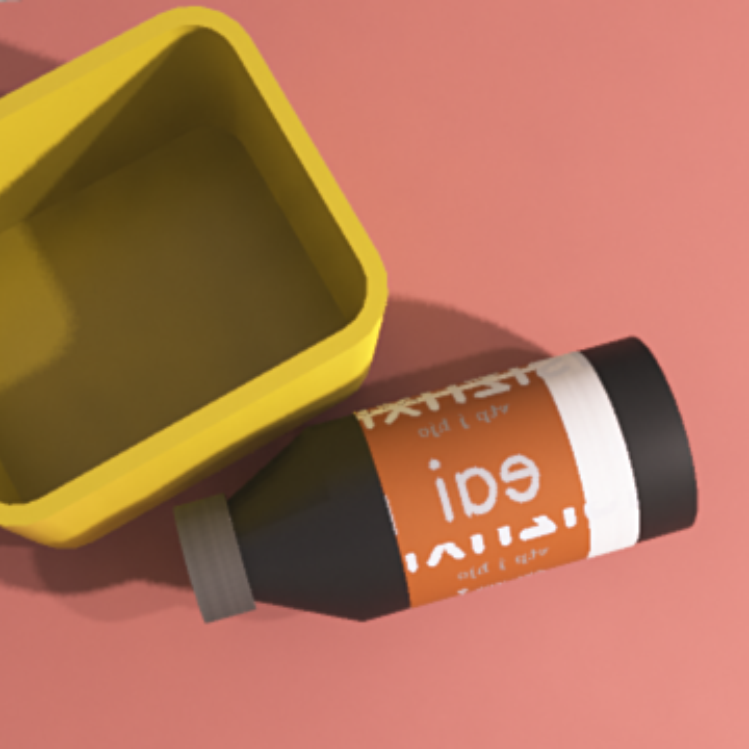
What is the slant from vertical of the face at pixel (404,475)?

approximately 79°

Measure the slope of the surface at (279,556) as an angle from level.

approximately 32°

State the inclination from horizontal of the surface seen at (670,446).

approximately 13°

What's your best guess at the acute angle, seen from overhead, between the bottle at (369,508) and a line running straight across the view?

approximately 16°

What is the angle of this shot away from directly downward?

approximately 10°

